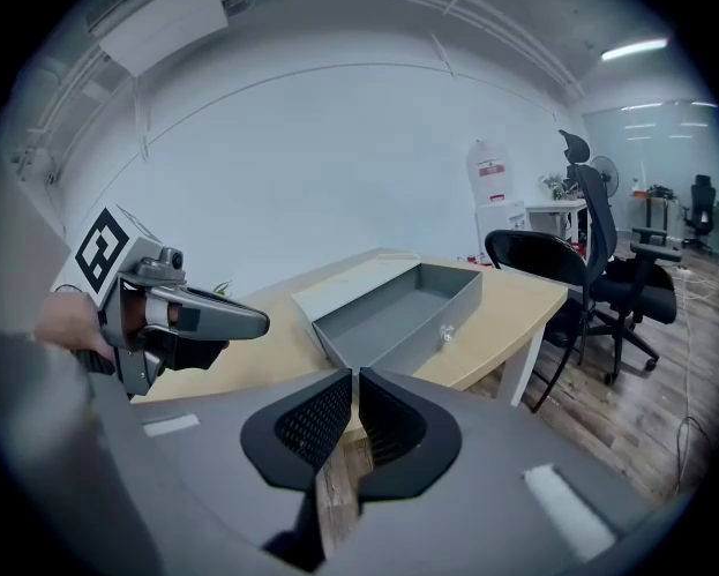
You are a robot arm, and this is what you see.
**Ranking the drawer seen at (396,311) and the small knob seen at (447,334) by distance from the camera, which comes out farther?**
drawer

**Of the spot at pixel (326,157) and the spot at pixel (461,365), which has the smaller depth?**
spot at pixel (461,365)

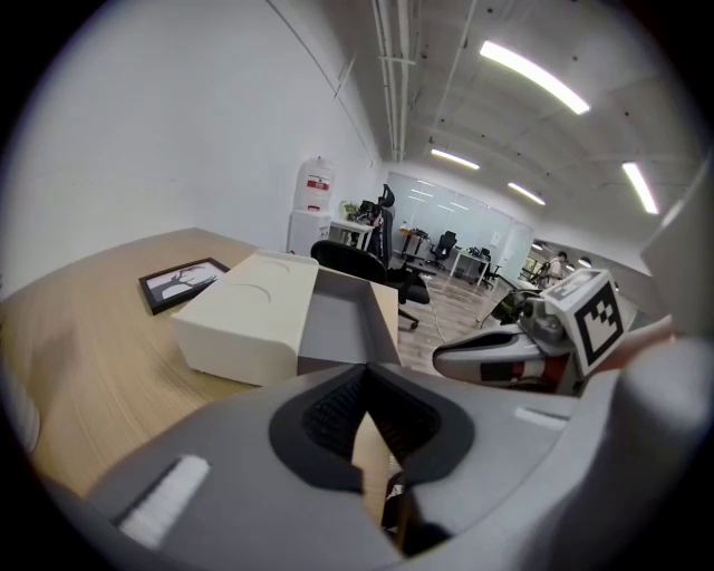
**Ranking the box seen at (240,318) and the drawer seen at (340,330) by distance from the camera, which comes out farther?**
drawer

**Of the spot at pixel (413,207) and the spot at pixel (338,292), which has the smaller depth?**
spot at pixel (338,292)

